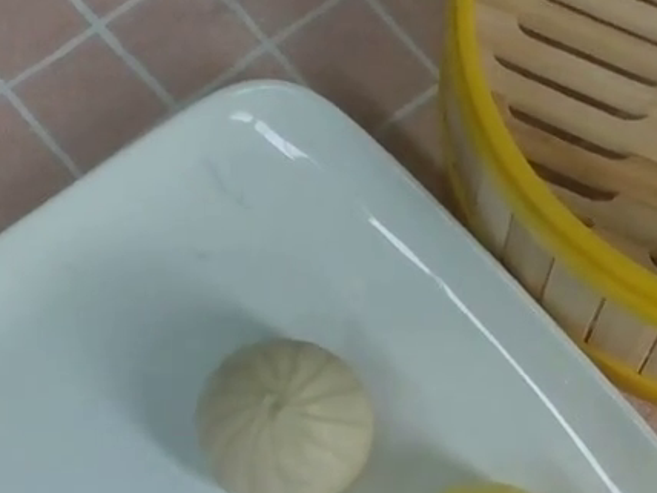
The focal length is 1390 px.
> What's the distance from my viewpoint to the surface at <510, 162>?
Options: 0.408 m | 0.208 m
0.408 m
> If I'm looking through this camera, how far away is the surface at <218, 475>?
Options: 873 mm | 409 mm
409 mm
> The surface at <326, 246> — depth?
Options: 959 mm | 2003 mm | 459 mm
459 mm
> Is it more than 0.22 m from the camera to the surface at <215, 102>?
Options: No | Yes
Yes
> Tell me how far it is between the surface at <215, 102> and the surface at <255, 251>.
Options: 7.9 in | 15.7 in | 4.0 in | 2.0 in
2.0 in
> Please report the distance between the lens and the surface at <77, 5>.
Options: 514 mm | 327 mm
514 mm
